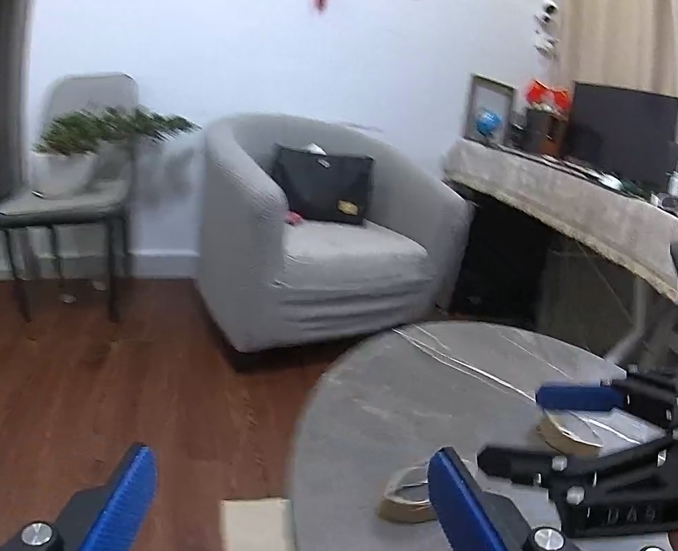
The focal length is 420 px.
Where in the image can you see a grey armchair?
(314, 241)

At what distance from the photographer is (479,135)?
1.683 meters

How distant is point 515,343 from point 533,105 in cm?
164.5

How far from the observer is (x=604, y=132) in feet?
4.593

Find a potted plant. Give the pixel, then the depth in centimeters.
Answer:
(73, 186), 108.8 centimeters

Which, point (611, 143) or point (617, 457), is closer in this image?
point (617, 457)

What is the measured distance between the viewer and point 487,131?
1.640 metres

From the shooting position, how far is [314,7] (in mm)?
1358

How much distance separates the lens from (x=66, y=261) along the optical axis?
1449 mm

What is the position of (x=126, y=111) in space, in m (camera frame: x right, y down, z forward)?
(-0.695, -0.587, 1.237)

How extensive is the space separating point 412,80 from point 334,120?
1.215ft

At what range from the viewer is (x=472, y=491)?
9.2 centimetres

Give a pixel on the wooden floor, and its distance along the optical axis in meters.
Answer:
[18,378], 0.904 meters

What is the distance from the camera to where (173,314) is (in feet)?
4.437

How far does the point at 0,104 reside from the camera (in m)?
1.743

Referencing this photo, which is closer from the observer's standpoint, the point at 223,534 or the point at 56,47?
the point at 223,534

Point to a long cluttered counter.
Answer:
(637, 214)

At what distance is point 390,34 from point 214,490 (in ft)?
5.371

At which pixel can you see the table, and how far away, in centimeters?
(362, 433), 27.8 centimeters

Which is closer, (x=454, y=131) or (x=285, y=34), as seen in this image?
(x=285, y=34)

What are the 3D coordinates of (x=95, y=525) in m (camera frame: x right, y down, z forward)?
(-0.052, 0.053, 0.068)

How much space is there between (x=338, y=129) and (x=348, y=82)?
247mm
